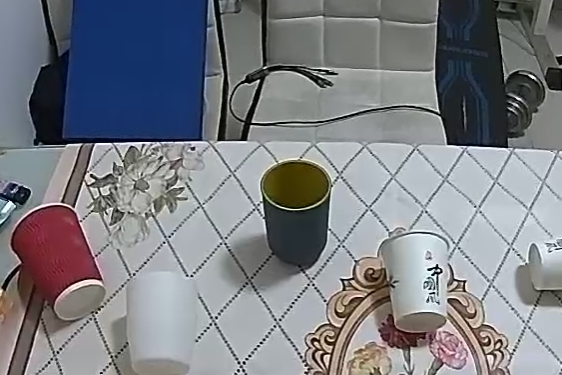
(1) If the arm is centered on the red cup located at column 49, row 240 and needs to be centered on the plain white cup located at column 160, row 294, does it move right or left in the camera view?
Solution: Right.
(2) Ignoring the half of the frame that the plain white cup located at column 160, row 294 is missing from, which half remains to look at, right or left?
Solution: Left.
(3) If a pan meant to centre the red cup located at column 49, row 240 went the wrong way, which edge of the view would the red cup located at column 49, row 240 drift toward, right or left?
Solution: Left.
